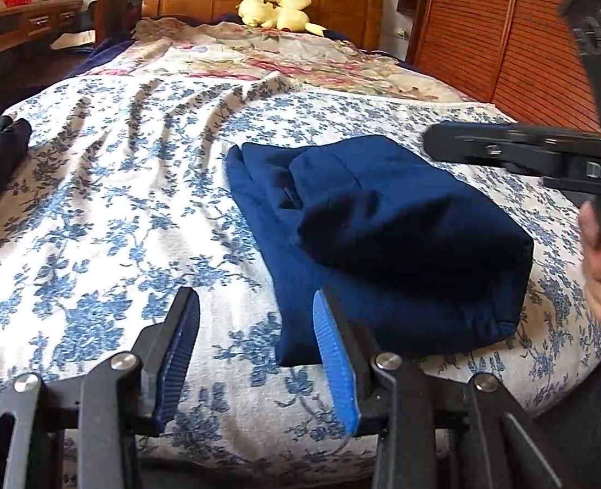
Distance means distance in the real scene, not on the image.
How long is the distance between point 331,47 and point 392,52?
0.780m

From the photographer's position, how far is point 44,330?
17.3cm

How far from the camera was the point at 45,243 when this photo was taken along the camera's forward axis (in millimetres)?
231

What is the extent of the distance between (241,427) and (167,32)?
1.611m

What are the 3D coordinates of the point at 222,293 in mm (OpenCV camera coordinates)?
(-55, 35, 234)

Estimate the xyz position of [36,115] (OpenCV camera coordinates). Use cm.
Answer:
(-47.7, -22.6, 44.1)

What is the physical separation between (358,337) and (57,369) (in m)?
0.187

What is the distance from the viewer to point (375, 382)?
79mm

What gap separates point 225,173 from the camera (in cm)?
39.9

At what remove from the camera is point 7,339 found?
161mm

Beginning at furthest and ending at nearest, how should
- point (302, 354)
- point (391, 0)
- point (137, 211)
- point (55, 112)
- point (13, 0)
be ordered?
point (391, 0)
point (13, 0)
point (55, 112)
point (137, 211)
point (302, 354)

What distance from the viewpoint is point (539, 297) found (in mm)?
308

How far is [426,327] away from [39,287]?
28.2cm

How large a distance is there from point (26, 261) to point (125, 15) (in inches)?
61.65

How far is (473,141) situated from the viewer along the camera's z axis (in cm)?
13.5

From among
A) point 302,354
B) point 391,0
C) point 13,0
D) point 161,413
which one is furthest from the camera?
point 391,0

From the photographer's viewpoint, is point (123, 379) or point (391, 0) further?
point (391, 0)

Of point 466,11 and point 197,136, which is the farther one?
point 466,11

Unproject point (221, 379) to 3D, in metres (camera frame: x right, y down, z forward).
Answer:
(-0.044, 0.081, 0.185)

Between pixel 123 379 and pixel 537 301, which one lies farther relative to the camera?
pixel 537 301

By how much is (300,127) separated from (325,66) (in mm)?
777

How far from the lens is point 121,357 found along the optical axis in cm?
7.3

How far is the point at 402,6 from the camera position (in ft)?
5.800
